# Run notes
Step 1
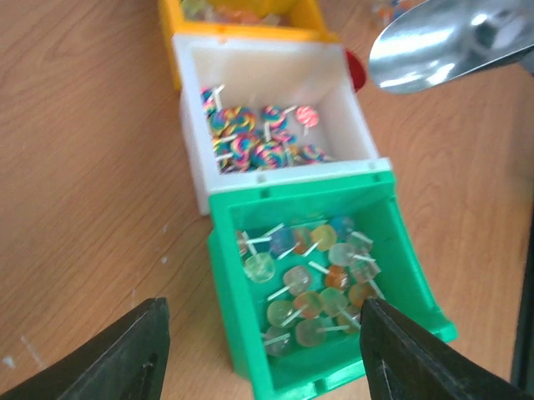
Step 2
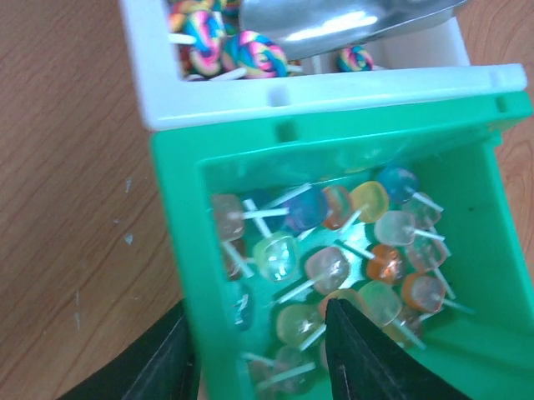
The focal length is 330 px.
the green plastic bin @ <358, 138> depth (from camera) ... 10.2 centimeters
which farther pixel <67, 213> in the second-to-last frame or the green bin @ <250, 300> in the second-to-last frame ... Pixel <67, 213> in the second-to-last frame
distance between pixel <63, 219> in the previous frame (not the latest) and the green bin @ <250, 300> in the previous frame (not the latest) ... 15.3 centimeters
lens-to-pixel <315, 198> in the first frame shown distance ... 22.7 centimeters
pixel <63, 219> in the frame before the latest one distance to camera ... 23.2 centimeters
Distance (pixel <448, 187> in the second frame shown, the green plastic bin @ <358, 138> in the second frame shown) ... 11.0 centimeters
